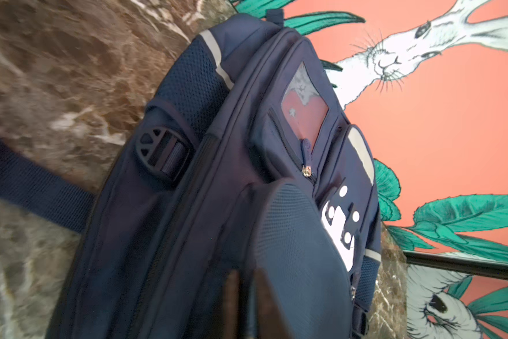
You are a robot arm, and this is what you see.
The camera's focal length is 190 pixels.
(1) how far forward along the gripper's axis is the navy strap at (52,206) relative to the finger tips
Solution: 3.9 centimeters
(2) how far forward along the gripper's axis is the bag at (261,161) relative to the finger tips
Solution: 6.9 centimeters
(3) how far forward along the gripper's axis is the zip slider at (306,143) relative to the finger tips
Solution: 12.3 centimeters
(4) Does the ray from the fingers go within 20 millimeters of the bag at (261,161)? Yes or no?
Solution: No
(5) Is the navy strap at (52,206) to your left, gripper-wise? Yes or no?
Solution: Yes
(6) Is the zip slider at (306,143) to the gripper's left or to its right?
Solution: Right
